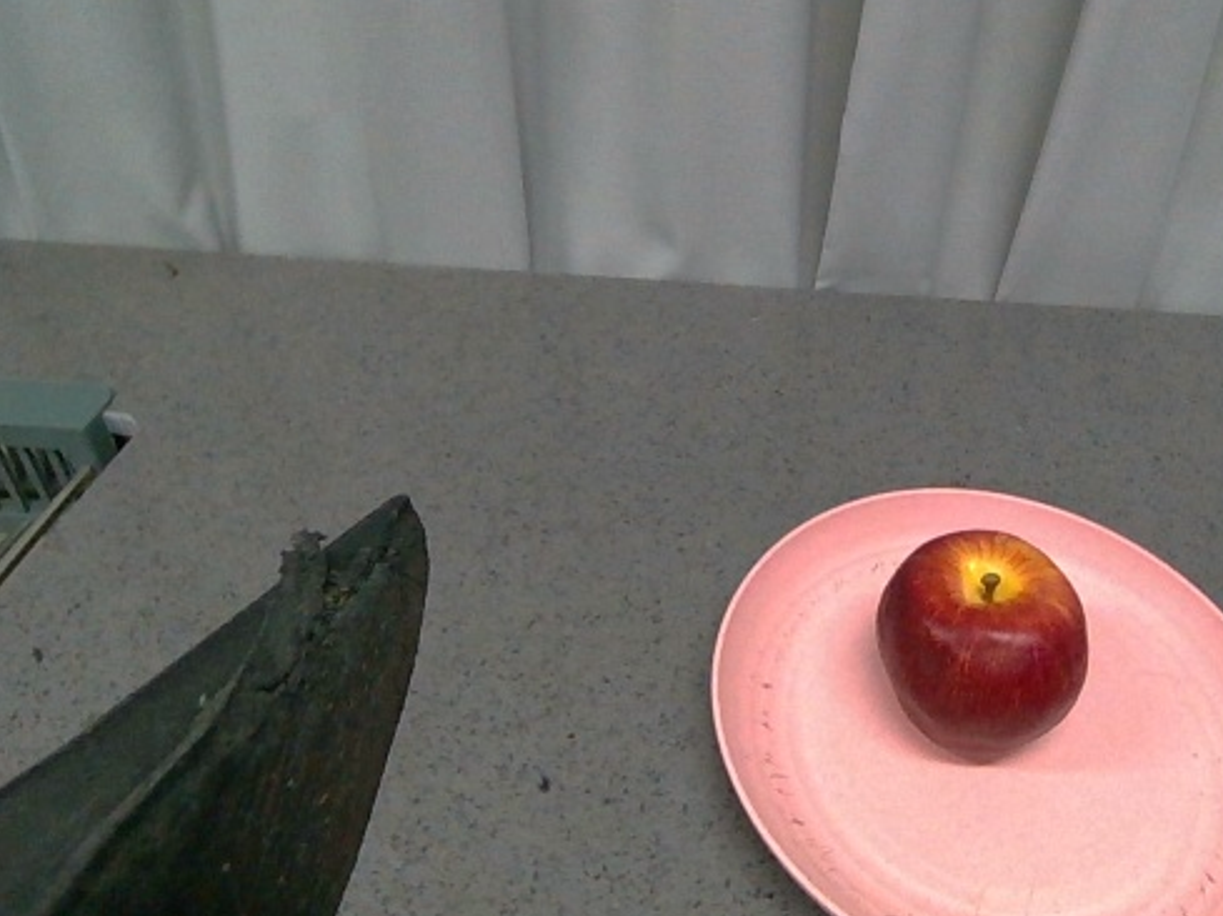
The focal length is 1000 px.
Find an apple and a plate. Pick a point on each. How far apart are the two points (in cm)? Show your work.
Apple: at (981, 619), depth ≈ 35.8 cm
Plate: at (1154, 814), depth ≈ 37.3 cm
Difference across the image ≈ 10.4 cm
Depth difference = 37.3 - 35.8 = 1.5 cm
Straight-line distance = √(difference across the image² + depth difference²) = √(10.4² + 1.5²) = 10.5 cm
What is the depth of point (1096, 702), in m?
0.412
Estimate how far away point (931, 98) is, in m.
0.618
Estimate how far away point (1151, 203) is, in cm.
65.2
